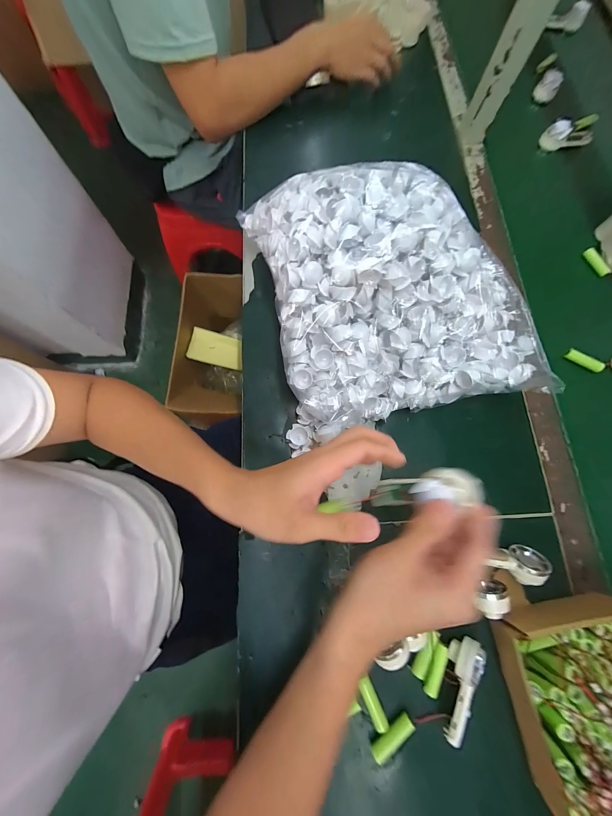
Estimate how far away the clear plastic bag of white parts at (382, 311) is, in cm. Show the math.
Edges: (358, 164), (430, 408)
Physical span ≈ 32.3 cm
Span in pixels = sqrt((430 - 358)^2 + (408 - 164)^2) = 254 px
Focal length ≈ 280 px
Depth = focal length * physical span / span in pixels = 280 * 32.3 / 254 = 35.6 cm
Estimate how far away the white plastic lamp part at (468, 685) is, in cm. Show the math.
Edges: (476, 640), (449, 744)
Physical span ≈ 11.3 cm
Span in pixels = sqrt((476 - 449)^2 + (744 - 640)^2) = 107 px
Depth = focal length * physical span / span in pixels = 280 * 11.3 / 107 = 29.6 cm
